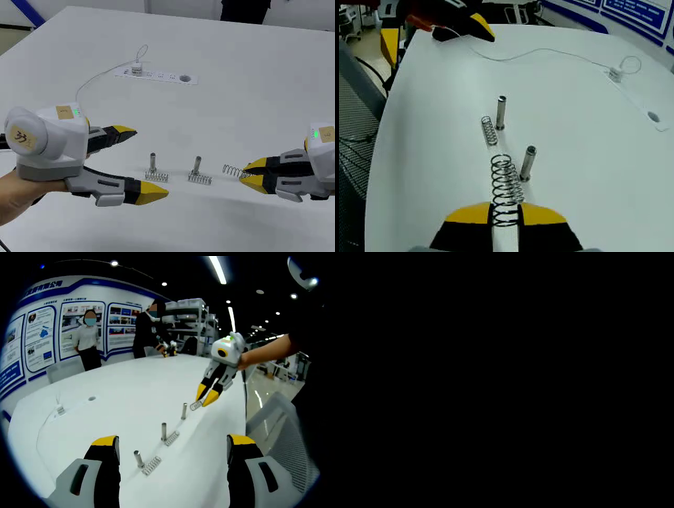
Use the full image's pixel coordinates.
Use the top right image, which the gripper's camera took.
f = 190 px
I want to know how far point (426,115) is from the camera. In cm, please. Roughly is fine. 32 cm
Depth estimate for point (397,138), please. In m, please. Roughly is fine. 0.27 m
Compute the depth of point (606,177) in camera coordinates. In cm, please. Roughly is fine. 26 cm
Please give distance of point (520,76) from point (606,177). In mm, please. 293 mm
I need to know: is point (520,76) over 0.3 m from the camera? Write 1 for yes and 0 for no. 1
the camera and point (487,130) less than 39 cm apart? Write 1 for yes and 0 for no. 1
